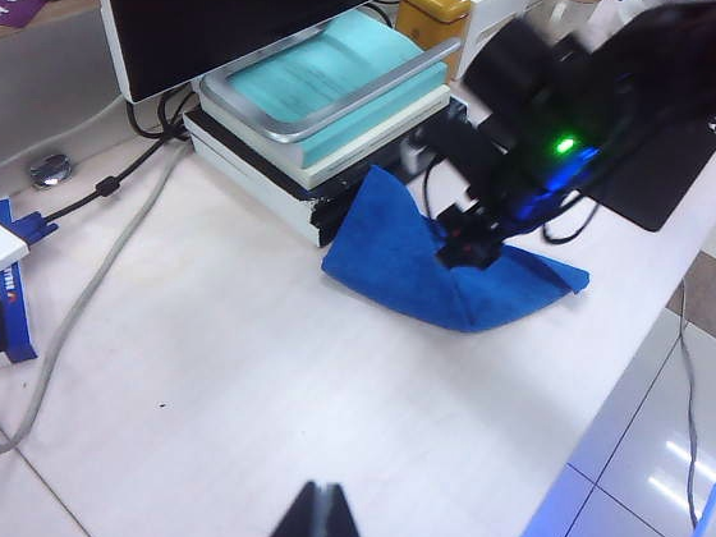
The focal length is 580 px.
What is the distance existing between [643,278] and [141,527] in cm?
56.2

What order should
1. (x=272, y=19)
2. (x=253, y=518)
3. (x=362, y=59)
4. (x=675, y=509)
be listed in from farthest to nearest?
(x=675, y=509), (x=362, y=59), (x=272, y=19), (x=253, y=518)

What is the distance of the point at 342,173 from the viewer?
2.095 ft

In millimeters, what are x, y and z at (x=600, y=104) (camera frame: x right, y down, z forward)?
(148, -100, 349)

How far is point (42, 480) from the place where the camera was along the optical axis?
461mm

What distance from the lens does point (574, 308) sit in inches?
24.29

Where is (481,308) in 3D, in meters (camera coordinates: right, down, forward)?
(0.127, 0.041, 0.592)

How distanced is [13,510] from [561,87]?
1.615 feet

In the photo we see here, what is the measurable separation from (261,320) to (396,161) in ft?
0.83

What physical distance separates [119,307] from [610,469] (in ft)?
3.88

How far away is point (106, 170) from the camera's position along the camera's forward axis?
67.3cm

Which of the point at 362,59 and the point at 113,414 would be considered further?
the point at 362,59

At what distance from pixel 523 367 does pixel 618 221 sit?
0.873 feet

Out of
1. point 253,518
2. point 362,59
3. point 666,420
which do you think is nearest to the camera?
point 253,518

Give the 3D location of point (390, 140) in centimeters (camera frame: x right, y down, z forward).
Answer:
(3.9, -15.2, 68.1)

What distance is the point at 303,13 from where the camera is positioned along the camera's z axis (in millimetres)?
564

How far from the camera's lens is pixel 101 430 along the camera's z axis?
488mm

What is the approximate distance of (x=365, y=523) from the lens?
0.46 m

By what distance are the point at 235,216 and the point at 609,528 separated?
108.1cm

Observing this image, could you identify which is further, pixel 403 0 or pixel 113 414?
pixel 403 0

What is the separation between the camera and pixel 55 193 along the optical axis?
25.35 inches

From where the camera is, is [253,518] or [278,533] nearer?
[278,533]

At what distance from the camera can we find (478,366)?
22.08 inches
